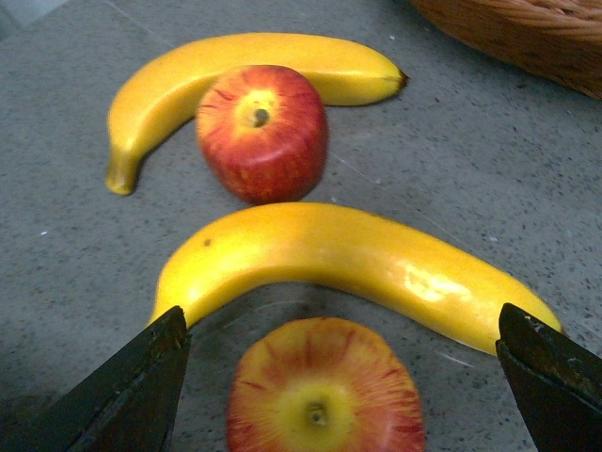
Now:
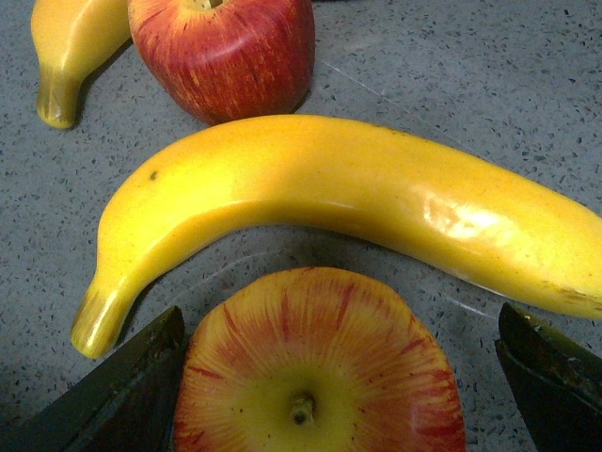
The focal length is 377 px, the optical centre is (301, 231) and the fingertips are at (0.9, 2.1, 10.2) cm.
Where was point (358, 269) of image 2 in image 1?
[356, 319]
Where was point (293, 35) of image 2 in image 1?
[315, 147]
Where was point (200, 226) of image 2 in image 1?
[239, 282]
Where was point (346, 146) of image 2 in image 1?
[351, 229]
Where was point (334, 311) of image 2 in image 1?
[340, 348]
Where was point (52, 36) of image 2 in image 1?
[123, 125]
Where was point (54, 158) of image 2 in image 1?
[113, 218]
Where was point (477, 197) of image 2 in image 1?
[443, 271]
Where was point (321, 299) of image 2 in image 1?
[332, 340]
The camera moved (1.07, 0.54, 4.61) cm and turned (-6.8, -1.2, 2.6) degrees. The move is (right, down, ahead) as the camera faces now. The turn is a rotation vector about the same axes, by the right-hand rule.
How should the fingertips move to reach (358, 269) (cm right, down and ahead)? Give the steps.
Match in image 1: (356, 319)
Lens distortion: small
Corrected for the turn = (356, 319) rotated by (6.8, 1.2, -2.6) degrees = (366, 270)
Disparity in x = 366 - 358 = 8 px, too small to triangulate
Depth by eye ≈ 14.7 cm
Right of the camera = (x - centre x) × depth / focal length = (358 - 301) × 14.7 / 377 = 2.2 cm
Down from the camera = (y - centre y) × depth / focal length = (269 - 231) × 14.7 / 377 = 1.5 cm
From the fingertips = (right, down, depth) - fingertips = (2.2, 1.5, 14.7) - (0.9, 2.1, 10.2) = (1.3, -0.6, 4.5) cm
Would closing now pinch that exact spot? no
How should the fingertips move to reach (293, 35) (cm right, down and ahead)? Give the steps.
Match in image 1: (315, 147)
Lens distortion: small
Corrected for the turn = (315, 147) rotated by (6.8, 1.2, -2.6) degrees = (319, 98)
Disparity in y = 98 - 35 = 63 px
Pixels from centre = 98 - 231 = -133 px
Depth = (focal length × move down - pixels from centre × move ahead) / disparity = (377 × 0.54 - (-133) × 4.61) / 63 = (203.58 - (-613.13)) / 63 = 816.71 / 63 = 13.0 cm
Right of the camera = (x - centre x) × depth / focal length = (293 - 301) × 13.0 / 377 = -0.3 cm
Down from the camera = (y - centre y) × depth / focal length = (35 - 231) × 13.0 / 377 = -6.8 cm
From the fingertips = (right, down, depth) - fingertips = (-0.3, -6.8, 13.0) - (0.9, 2.1, 10.2) = (-1.2, -8.9, 2.8) cm
Would closing now pinch that exact spot? no
